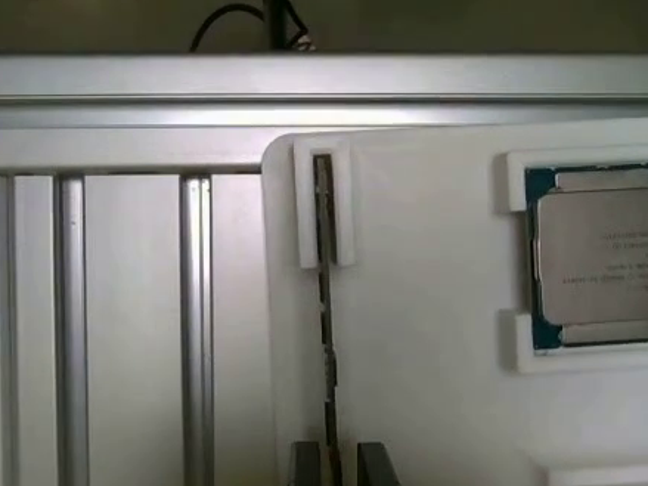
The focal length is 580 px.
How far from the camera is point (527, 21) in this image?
1068 mm

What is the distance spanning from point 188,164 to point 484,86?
98 mm

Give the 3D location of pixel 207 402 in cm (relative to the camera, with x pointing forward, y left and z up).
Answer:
(18.4, 3.7, -5.1)

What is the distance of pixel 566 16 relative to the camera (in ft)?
3.527

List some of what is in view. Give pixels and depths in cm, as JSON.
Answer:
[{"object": "ram", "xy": [326, 319], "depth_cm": 17.1}]

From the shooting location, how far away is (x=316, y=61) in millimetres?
184

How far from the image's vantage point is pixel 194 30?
101.9 centimetres

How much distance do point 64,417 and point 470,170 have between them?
14.9 centimetres

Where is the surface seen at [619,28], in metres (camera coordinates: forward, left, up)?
(1.084, -0.542, 0.394)

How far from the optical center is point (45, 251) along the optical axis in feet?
0.588

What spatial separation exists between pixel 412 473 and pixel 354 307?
53 mm

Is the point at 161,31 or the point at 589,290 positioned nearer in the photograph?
the point at 589,290

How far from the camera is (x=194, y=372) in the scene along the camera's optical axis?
0.183 meters

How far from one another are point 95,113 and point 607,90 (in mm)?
164

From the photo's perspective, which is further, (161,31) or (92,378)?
(161,31)

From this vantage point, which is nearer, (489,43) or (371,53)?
(371,53)

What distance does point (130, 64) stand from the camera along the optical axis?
0.180m

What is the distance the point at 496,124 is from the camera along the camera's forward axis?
0.183 m
